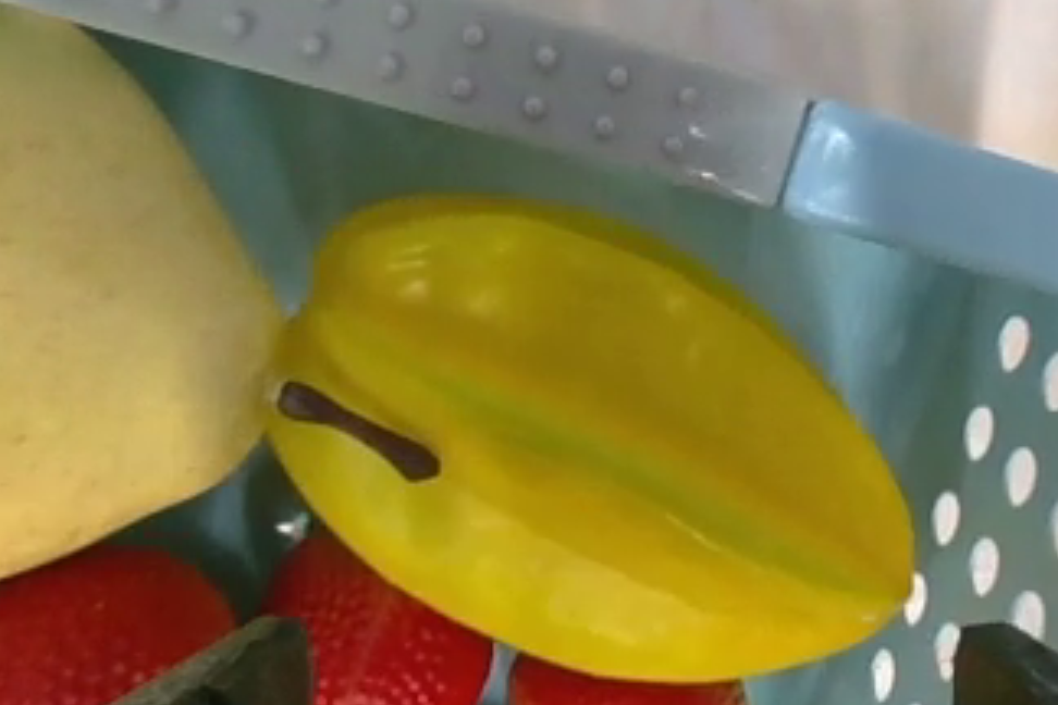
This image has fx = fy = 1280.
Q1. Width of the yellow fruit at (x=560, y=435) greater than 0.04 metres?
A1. Yes

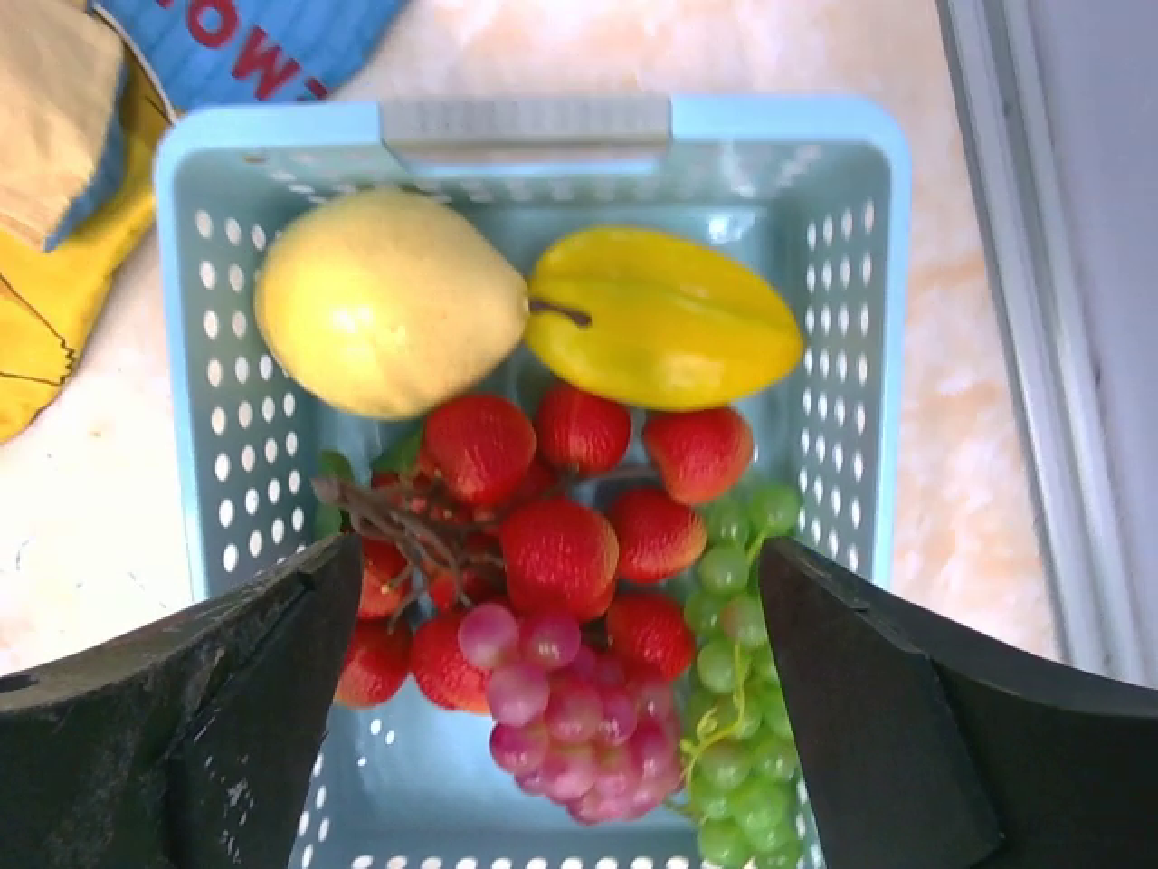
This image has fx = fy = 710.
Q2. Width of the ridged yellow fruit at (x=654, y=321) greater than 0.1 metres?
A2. No

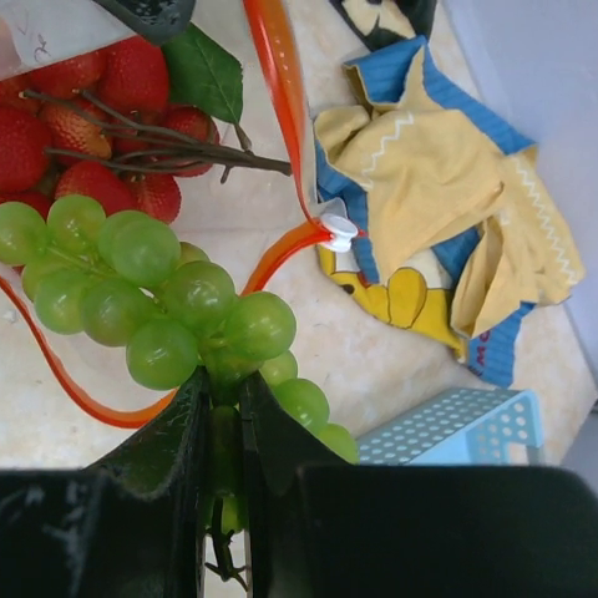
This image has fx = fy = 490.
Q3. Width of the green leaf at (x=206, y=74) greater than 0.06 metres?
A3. No

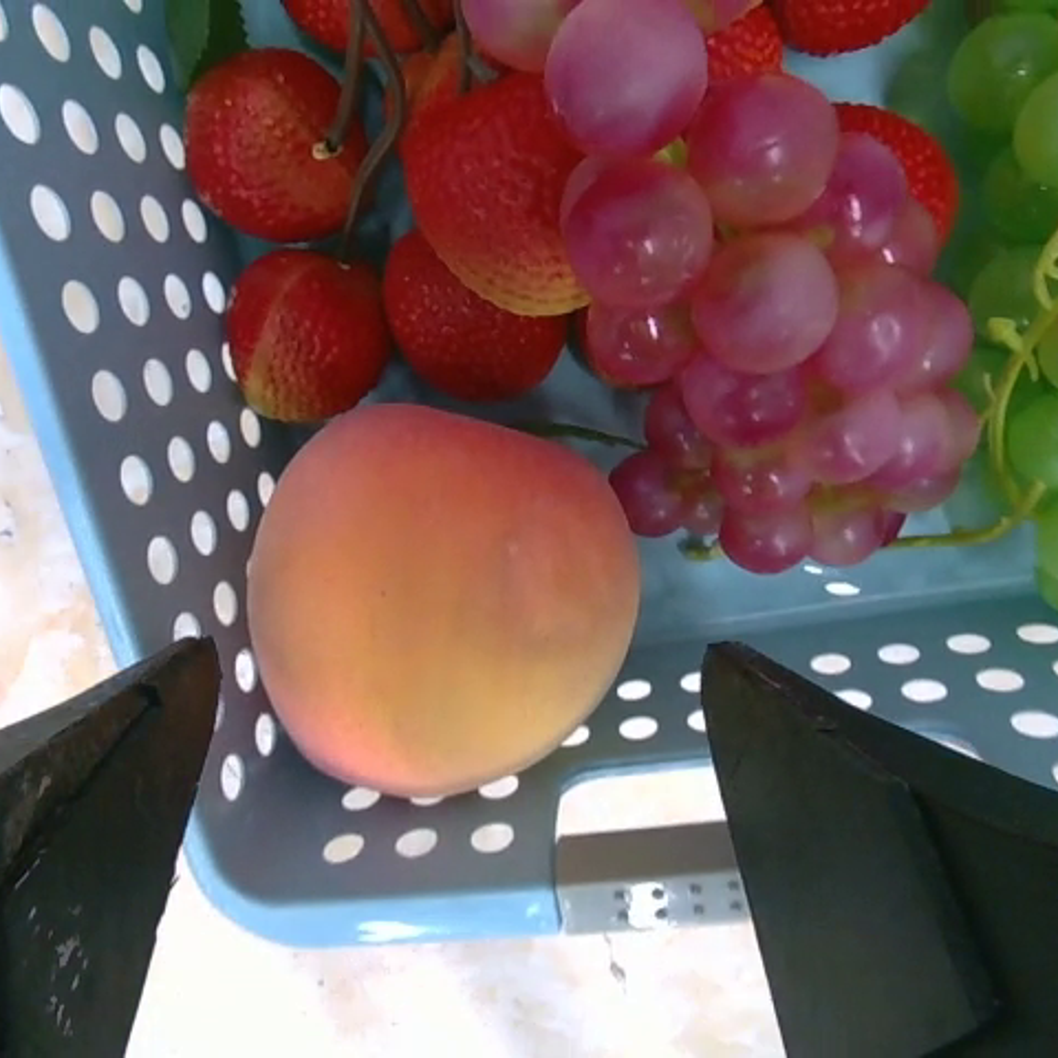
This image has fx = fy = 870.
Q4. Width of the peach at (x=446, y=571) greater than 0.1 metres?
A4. No

